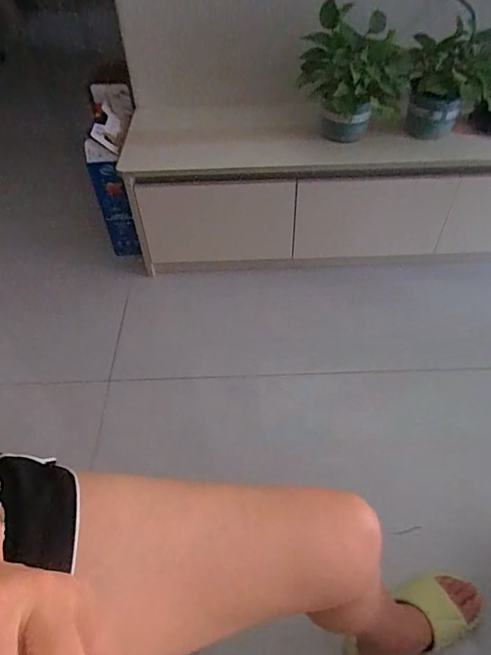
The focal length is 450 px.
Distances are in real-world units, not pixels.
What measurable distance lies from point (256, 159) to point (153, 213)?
290 mm

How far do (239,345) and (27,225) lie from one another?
0.885 metres

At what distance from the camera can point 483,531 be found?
2.706ft

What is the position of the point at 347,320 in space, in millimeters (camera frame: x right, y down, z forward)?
(298, -21, 1328)

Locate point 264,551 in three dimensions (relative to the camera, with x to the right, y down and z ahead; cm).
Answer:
(1.7, 19.9, 40.8)

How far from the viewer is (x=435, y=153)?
99.9 centimetres

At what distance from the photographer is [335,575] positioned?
43.3cm

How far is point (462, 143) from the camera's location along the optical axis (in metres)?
0.991

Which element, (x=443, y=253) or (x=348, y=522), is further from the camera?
(x=443, y=253)

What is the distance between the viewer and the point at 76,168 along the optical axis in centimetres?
162.9

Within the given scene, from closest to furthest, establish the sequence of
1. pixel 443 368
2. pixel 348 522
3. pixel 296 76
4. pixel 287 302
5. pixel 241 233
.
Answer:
pixel 348 522
pixel 296 76
pixel 443 368
pixel 241 233
pixel 287 302

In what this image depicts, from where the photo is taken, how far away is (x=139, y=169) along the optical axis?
102.8 cm

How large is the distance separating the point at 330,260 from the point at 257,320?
0.269 meters

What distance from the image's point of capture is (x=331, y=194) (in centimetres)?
108.5

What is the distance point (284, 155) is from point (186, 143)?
246 millimetres

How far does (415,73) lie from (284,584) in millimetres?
1006

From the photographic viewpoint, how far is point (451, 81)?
3.039 feet

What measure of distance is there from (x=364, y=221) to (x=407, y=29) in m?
0.415

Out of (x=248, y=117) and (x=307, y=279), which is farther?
(x=307, y=279)

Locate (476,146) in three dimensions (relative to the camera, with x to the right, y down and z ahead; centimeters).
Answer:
(50.7, -39.9, 99.0)

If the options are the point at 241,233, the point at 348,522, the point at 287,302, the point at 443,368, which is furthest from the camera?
the point at 287,302

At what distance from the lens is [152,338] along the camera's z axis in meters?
1.373
